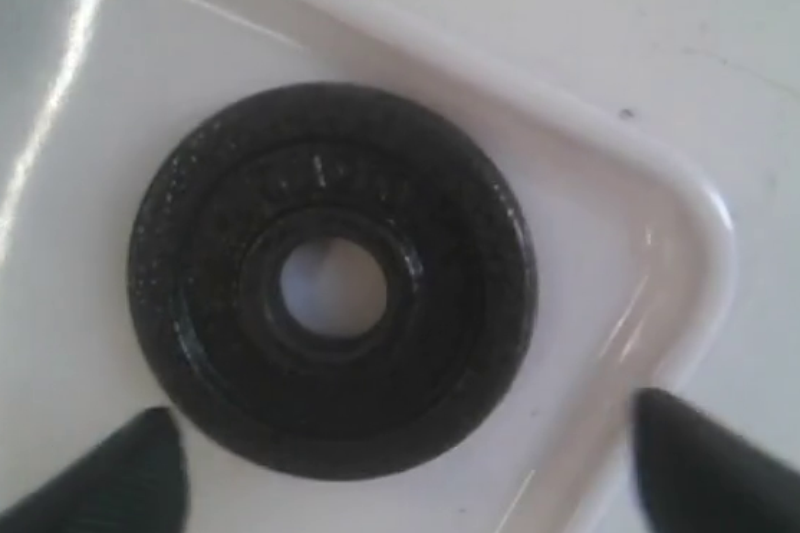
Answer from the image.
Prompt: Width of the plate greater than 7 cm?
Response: Yes

